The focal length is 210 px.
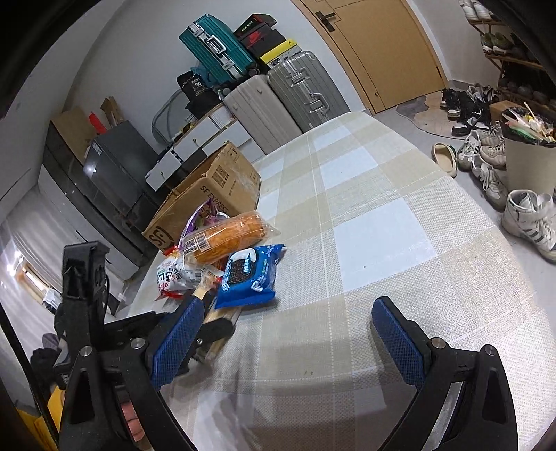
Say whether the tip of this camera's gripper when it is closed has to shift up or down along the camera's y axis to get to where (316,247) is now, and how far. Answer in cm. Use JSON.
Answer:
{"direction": "up", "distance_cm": 3.1}

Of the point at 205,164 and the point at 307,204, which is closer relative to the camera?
the point at 307,204

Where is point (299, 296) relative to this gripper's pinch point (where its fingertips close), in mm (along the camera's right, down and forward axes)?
(8, 11, 50)

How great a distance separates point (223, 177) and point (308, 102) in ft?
3.769

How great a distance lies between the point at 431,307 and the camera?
0.109m

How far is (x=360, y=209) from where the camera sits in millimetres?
207

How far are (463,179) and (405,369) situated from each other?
0.930m

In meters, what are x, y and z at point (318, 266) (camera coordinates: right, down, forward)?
(0.027, 0.023, 0.189)

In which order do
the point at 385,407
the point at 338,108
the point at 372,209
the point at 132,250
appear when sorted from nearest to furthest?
the point at 385,407, the point at 372,209, the point at 338,108, the point at 132,250

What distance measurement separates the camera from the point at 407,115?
1.229 meters

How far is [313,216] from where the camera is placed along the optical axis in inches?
9.66

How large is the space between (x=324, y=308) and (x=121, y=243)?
300.4 cm

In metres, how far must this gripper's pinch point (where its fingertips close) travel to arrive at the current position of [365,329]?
0.055

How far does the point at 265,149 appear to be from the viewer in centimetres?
138.0

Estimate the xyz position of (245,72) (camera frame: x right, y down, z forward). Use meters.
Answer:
(-0.280, -1.099, 1.042)

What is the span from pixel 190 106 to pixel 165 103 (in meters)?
0.593

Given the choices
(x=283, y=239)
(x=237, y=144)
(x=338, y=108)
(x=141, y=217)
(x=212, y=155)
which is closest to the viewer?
(x=283, y=239)

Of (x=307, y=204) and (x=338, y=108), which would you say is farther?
(x=338, y=108)

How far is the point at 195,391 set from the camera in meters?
0.159

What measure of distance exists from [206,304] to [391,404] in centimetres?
19.0

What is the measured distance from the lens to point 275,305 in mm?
186

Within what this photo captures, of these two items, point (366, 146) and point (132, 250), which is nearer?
point (366, 146)

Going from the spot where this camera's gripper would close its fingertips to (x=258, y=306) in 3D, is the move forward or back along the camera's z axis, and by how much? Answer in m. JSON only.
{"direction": "forward", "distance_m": 0.068}

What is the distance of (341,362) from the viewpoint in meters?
0.120

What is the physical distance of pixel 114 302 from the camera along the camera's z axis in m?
1.332

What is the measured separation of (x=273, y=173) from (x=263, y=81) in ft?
3.491

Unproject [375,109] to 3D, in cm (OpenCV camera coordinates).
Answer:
(77.0, -117.0, 151.3)
